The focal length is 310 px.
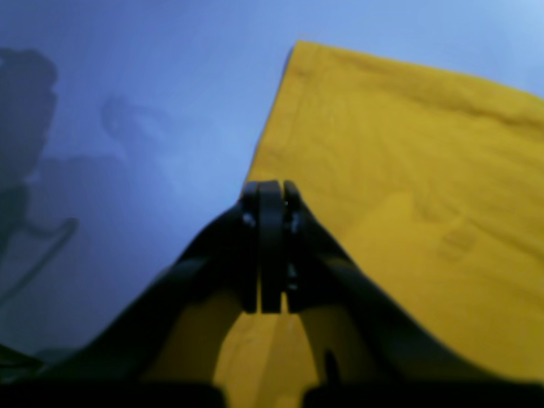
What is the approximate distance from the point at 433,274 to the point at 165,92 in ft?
0.875

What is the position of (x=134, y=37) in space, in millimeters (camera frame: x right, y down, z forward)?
(-130, -156, 288)

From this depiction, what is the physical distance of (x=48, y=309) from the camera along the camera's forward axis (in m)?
0.223

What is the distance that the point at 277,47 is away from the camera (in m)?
0.286

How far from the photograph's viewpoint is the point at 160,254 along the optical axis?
23.4cm

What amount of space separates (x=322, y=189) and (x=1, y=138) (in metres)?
0.277

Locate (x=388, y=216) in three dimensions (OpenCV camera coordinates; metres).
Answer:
(0.090, 0.010, 0.241)

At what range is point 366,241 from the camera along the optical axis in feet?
0.773

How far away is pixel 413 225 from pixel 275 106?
150 mm

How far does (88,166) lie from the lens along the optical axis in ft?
0.831

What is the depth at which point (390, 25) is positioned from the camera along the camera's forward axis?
0.293 meters

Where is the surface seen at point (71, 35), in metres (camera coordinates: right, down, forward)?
(-0.190, -0.160, 0.288)

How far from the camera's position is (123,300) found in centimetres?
22.5

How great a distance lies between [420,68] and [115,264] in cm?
30.7

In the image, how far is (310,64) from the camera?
28.0 centimetres

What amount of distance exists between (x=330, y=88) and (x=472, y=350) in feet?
0.756

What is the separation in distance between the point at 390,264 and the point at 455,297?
51 millimetres

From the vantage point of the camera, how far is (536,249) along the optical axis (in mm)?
235
